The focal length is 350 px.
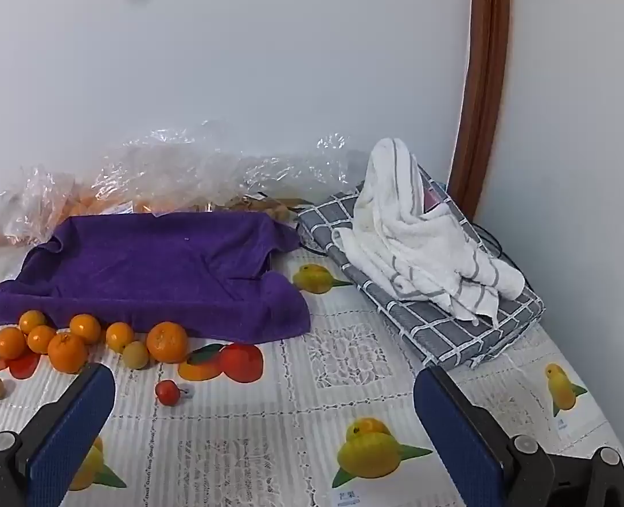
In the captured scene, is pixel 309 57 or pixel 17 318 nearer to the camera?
pixel 17 318

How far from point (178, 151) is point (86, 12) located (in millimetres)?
308

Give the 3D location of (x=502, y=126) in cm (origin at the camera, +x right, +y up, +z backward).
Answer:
(36.2, 23.5, -56.3)

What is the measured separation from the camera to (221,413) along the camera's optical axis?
0.896 feet

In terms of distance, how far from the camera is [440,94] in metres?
0.596

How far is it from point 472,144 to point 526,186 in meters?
0.147

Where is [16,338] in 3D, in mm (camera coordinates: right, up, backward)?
(-313, -90, -272)

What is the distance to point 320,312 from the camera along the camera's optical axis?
15.71 inches

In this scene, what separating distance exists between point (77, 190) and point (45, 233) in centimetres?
10.3

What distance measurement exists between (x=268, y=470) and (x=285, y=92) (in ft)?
1.764

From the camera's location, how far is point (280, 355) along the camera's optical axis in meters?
0.338

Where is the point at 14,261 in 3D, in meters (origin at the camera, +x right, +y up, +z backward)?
(-0.465, -0.009, -0.411)

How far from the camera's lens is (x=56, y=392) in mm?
256

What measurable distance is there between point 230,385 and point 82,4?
0.617m

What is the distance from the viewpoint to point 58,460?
5.6cm

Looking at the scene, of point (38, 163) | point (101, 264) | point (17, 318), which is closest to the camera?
point (17, 318)

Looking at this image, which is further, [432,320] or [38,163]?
[38,163]

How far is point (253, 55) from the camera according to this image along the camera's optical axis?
50.4 centimetres

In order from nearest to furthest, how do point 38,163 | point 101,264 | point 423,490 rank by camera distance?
point 423,490, point 101,264, point 38,163

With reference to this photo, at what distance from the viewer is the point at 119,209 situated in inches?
19.72

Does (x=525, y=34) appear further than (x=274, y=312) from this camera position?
Yes

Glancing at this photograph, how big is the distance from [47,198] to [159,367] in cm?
38.4

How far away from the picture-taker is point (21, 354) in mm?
275
